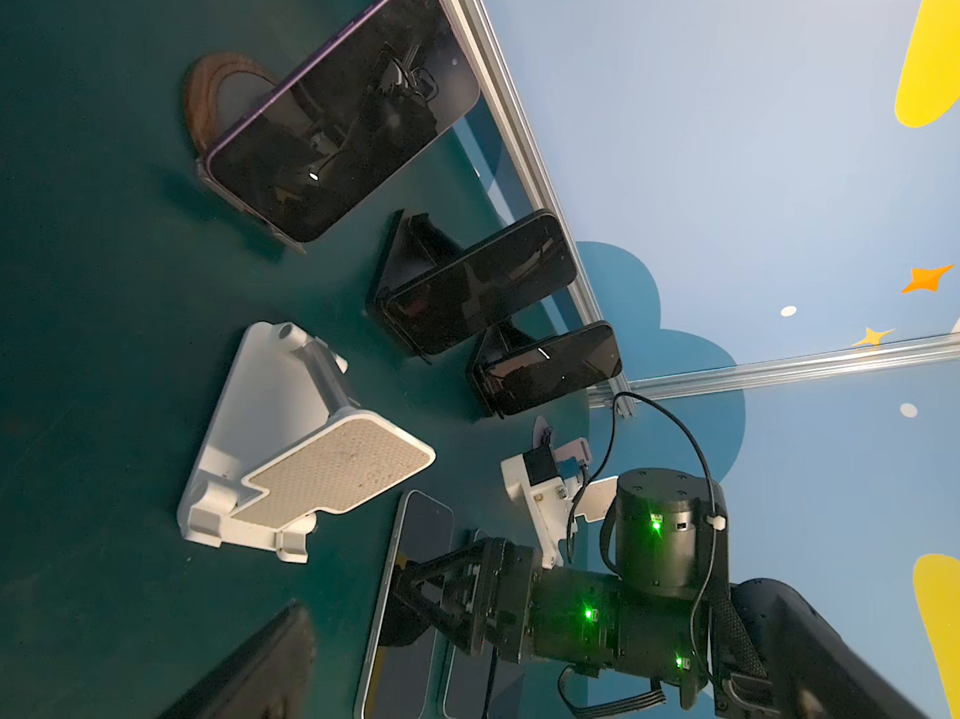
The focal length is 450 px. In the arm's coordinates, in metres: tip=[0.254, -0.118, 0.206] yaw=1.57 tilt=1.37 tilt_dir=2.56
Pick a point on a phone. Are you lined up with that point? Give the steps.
Phone: pixel (382, 91)
Where the gripper would land if lowered straight down: (26, 600)
Error right in the picture ≈ 0.007 m
Error up in the picture ≈ 0.215 m
Picture right, in the arm's axes = (cos(yaw), sin(yaw)) = (cos(1.57), sin(1.57)) = (0.001, 1.000)
Picture up, in the arm's axes = (-sin(yaw), cos(yaw)) = (-1.000, 0.001)
Move = error right * picture right + error up * picture up = 0.007 * (0.001, 1.000) + 0.215 * (-1.000, 0.001) = (-0.215, 0.007) m
Target = tip + move = (0.254, -0.118) + (-0.215, 0.007) = (0.039, -0.111) m
Length of the move = sqrt((-0.215)^2 + 0.007^2) = 0.215 m
Lined up (within 0.02 m)? 0.215 >= 0.02, so no
